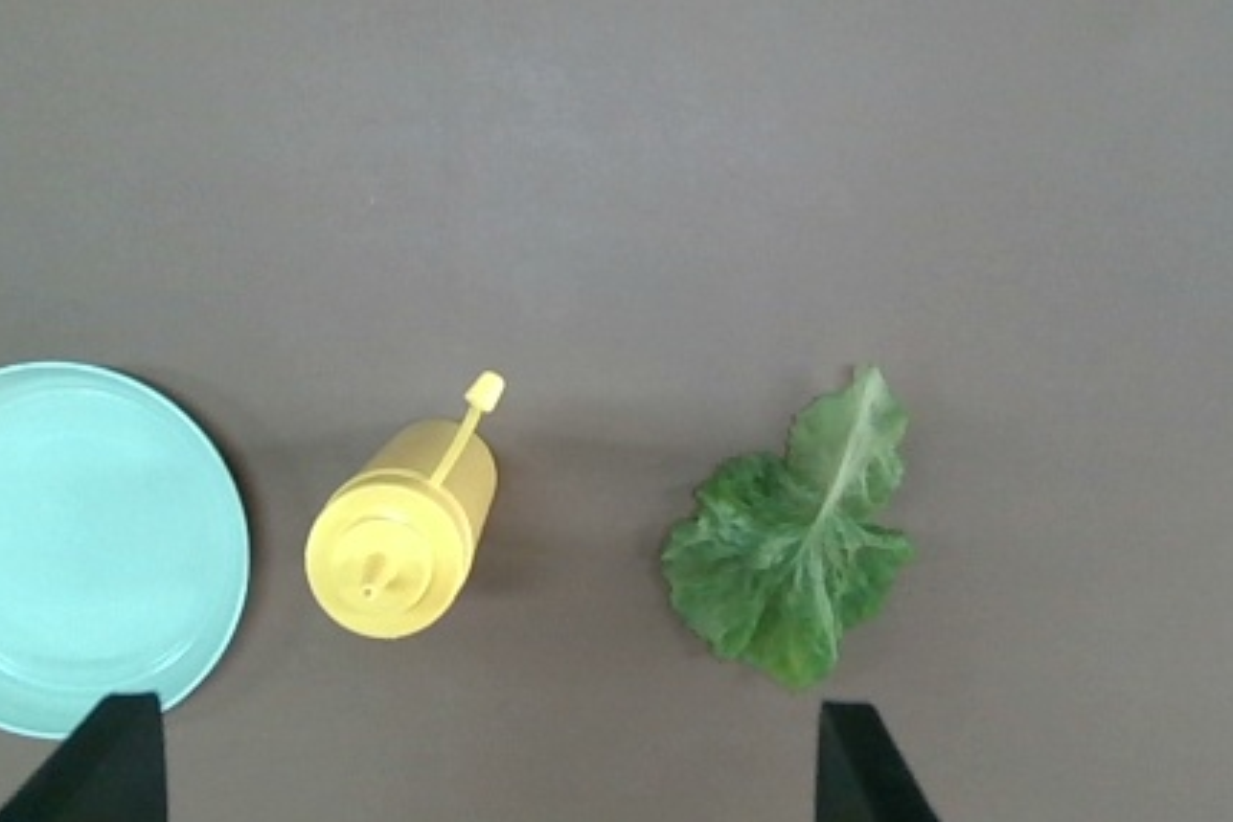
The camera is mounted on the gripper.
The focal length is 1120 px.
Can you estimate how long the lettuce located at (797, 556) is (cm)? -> About 16 cm.
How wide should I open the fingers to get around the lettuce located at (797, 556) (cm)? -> About 11 cm.
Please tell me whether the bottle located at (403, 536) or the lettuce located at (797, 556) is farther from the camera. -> The lettuce.
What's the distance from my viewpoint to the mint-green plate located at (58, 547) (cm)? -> About 59 cm.
